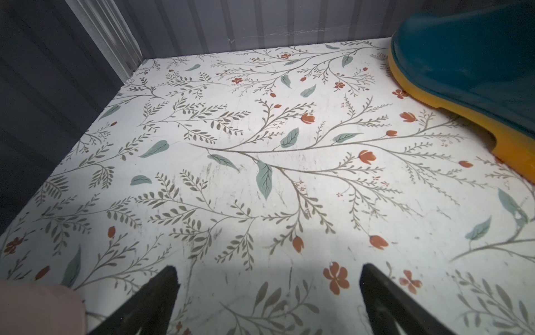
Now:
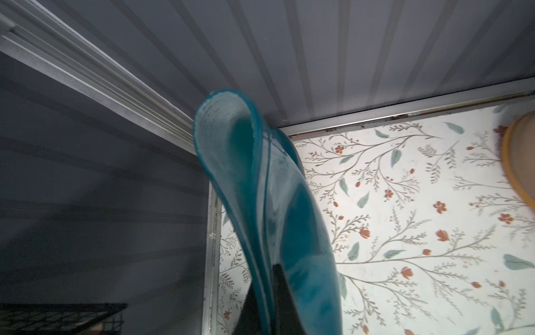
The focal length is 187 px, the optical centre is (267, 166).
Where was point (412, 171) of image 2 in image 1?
[365, 69]
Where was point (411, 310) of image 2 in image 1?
[378, 204]
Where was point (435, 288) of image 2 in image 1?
[409, 173]
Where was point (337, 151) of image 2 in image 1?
[283, 57]
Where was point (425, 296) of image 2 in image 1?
[398, 183]
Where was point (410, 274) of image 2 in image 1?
[372, 158]
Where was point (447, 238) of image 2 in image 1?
[414, 119]
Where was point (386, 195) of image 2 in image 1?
[337, 86]
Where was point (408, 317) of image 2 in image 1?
[375, 216]
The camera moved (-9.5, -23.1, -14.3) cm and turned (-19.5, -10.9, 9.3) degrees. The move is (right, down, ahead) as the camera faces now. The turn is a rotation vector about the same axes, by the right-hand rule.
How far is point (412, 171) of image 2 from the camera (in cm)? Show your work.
Match in image 1: (365, 69)
Lens distortion: small, but non-square pixels can throw off triangulation
Depth by eye ≈ 31.4 cm
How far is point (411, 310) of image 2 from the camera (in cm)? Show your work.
Match in image 1: (378, 204)
Lens distortion: small, but non-square pixels can throw off triangulation
Depth by eye ≈ 27.1 cm
